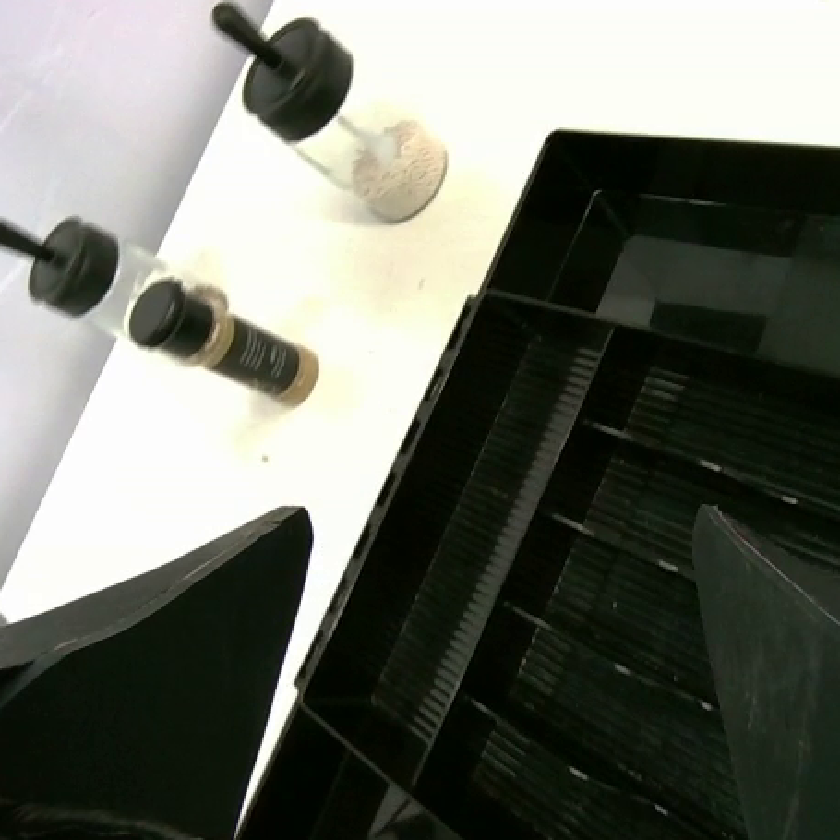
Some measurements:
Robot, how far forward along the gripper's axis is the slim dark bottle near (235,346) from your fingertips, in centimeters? Still 22.8 centimeters.
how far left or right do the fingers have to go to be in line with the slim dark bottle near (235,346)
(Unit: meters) Best guess: 0.167 meters left.
